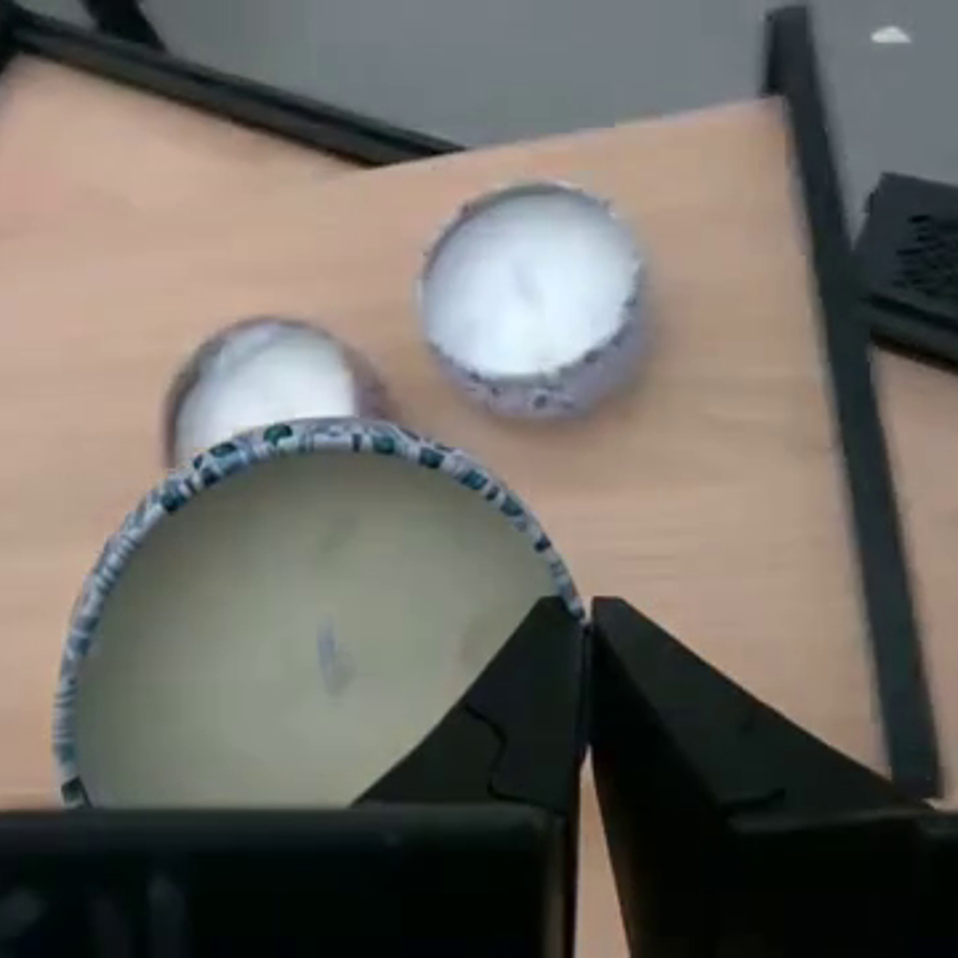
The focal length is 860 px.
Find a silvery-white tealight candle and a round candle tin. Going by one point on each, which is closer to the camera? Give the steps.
Silvery-white tealight candle: pixel (530, 275), depth ≈ 22.4 cm
Round candle tin: pixel (318, 581), depth ≈ 11.8 cm
Comparison: 11.8 < 22.4
Closer: round candle tin
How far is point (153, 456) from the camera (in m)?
0.276
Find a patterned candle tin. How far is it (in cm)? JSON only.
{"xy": [312, 437], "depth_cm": 11.0}
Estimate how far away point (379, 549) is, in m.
0.118
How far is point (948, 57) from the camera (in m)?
1.358
